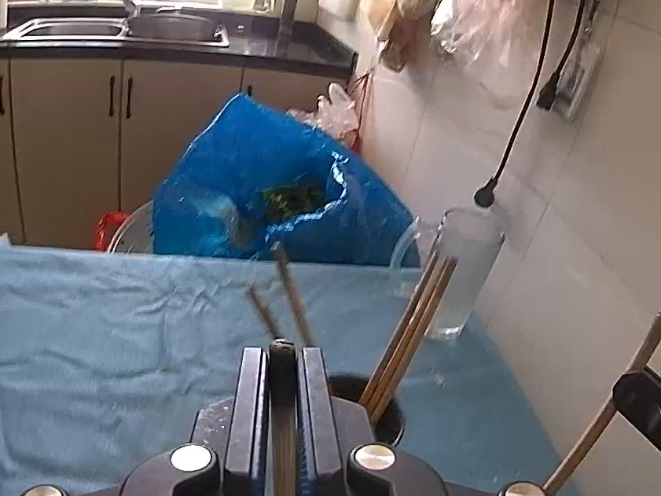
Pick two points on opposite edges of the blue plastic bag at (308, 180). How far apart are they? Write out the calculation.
True size ≈ 38.3 cm
Endpoints: (171, 173), (384, 184)
Apparent size = sqrt((384 - 171)^2 + (184 - 173)^2) = 213 px
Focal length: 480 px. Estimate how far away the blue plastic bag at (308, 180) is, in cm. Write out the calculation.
Depth = focal length * true size / apparent size = 480 * 38.3 / 213 = 86.3 cm
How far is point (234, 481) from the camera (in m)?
0.08
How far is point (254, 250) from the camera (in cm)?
75.1
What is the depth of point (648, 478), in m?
0.40
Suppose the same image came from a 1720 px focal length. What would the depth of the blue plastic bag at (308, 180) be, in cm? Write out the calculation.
Depth = focal length * true size / apparent size = 1720 * 38.3 / 213 = 309.3 cm
